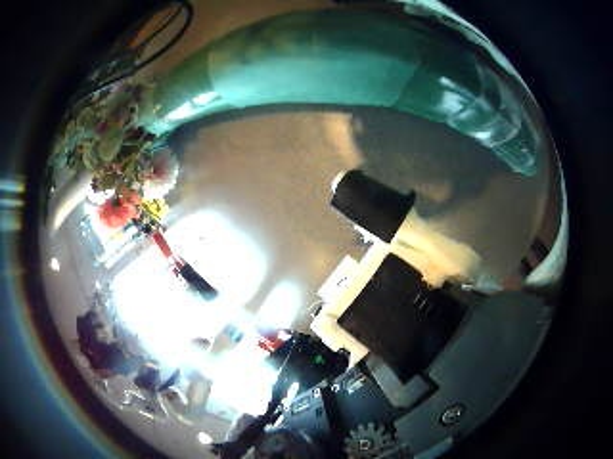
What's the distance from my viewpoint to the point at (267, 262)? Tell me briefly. Along the camera's viewing axis, the point at (267, 262) is 0.159 m out.
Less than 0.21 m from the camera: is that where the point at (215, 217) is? yep
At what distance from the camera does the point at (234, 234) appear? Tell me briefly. The estimated depth of the point at (234, 234) from the camera is 0.158 m.
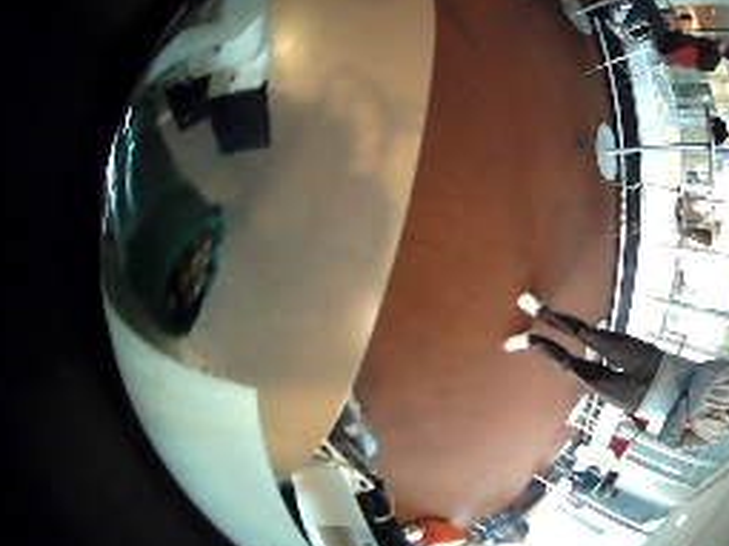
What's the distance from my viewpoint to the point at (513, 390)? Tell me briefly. Along the camera's viewing axis, the point at (513, 390) is 1.360 m out.
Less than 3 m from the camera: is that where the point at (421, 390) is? yep
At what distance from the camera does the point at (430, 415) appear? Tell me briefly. The estimated depth of the point at (430, 415) from the camera is 1.265 m.
